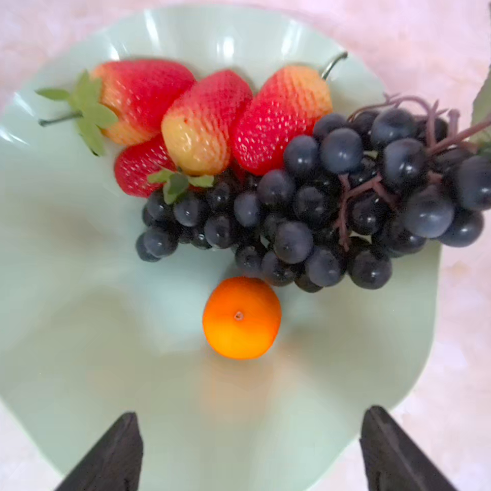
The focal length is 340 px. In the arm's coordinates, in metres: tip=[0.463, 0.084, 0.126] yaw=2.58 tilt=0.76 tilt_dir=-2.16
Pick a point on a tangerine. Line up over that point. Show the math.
Tangerine: at (241, 318)
Spot straight below the gripper: (244, 388)
Gap right in the image ≈ -0.001 m
Gap up in the image ≈ 0.032 m
Image right, in the arm's axes = (cos(yaw), sin(yaw)) = (cos(2.58), sin(2.58)) = (-0.846, 0.533)
Image up, in the arm's axes = (-sin(yaw), cos(yaw)) = (-0.533, -0.846)
Move = gap right · image right + gap up · image up = -0.001 · (-0.846, 0.533) + 0.032 · (-0.533, -0.846) = (-0.016, -0.028) m
Goal = tip + move = (0.463, 0.084) + (-0.016, -0.028) = (0.447, 0.056) m
Length of the move = √((-0.016)² + (-0.028)²) = 0.032 m
Lined up to begin with (within 0.02 m)? 0.032 ≥ 0.02, so no
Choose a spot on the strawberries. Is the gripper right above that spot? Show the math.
Strawberries: at (199, 122)
Spot straight below the gripper: (244, 388)
Gap right in the image ≈ -0.022 m
Gap up in the image ≈ 0.117 m
Image right, in the arm's axes = (cos(yaw), sin(yaw)) = (cos(2.58), sin(2.58)) = (-0.846, 0.533)
Image up, in the arm's axes = (-sin(yaw), cos(yaw)) = (-0.533, -0.846)
Move = gap right · image right + gap up · image up = -0.022 · (-0.846, 0.533) + 0.117 · (-0.533, -0.846) = (-0.044, -0.111) m
Goal = tip + move = (0.463, 0.084) + (-0.044, -0.111) = (0.419, -0.027) m
Length of the move = √((-0.044)² + (-0.111)²) = 0.119 m
Lined up (within 0.02 m)? 0.119 ≥ 0.02, so no
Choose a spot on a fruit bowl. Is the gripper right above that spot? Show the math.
Fruit bowl: at (30, 313)
Spot straight below the gripper: (244, 388)
Gap right in the image ≈ -0.103 m
Gap up in the image ≈ 0.034 m
Image right, in the arm's axes = (cos(yaw), sin(yaw)) = (cos(2.58), sin(2.58)) = (-0.846, 0.533)
Image up, in the arm's axes = (-sin(yaw), cos(yaw)) = (-0.533, -0.846)
Move = gap right · image right + gap up · image up = -0.103 · (-0.846, 0.533) + 0.034 · (-0.533, -0.846) = (0.069, -0.084) m
Goal = tip + move = (0.463, 0.084) + (0.069, -0.084) = (0.532, 0.000) m
Length of the move = √(0.069² + (-0.084)²) = 0.109 m
Lined up (within 0.02 m)? 0.109 ≥ 0.02, so no
